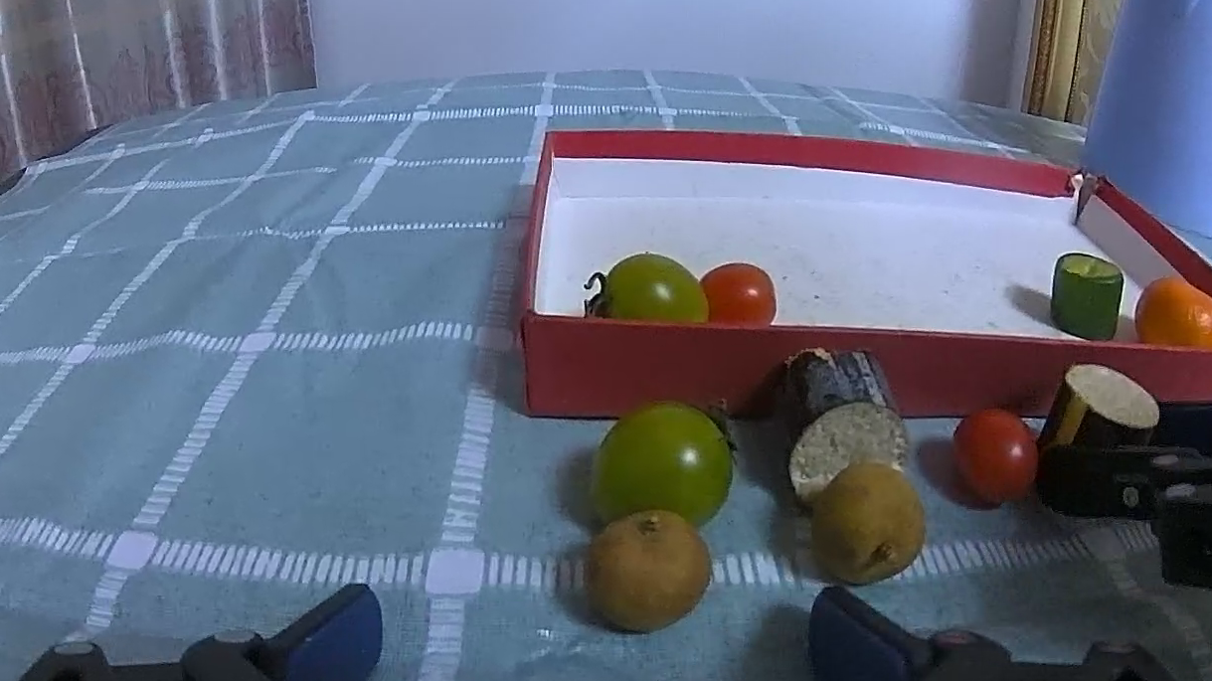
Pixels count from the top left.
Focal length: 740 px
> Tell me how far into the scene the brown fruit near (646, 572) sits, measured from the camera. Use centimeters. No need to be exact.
15 centimeters
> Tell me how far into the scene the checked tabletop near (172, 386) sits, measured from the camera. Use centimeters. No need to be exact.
23 centimeters
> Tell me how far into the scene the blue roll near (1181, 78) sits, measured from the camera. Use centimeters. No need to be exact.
37 centimeters
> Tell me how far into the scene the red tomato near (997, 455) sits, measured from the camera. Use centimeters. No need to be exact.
18 centimeters
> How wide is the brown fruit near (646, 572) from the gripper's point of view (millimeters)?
27 millimeters
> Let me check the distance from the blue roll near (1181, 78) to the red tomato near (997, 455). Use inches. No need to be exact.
18 inches
